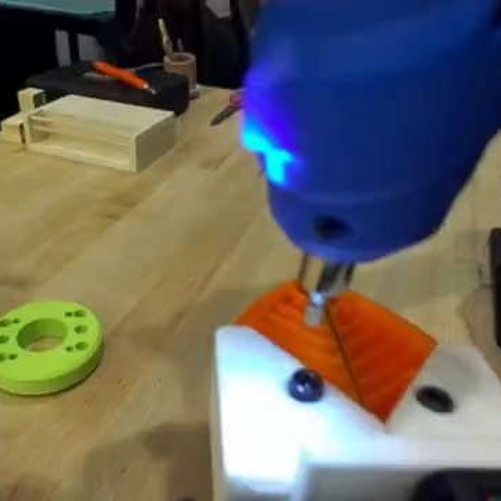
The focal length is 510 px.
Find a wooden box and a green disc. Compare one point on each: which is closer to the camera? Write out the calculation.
Wooden box: at (82, 130), depth ≈ 70.3 cm
Green disc: at (43, 341), depth ≈ 40.0 cm
Compare the depths: 40.0 < 70.3
Closer: green disc
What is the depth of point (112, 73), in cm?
83.5
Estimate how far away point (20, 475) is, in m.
0.31
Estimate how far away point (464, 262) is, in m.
0.51
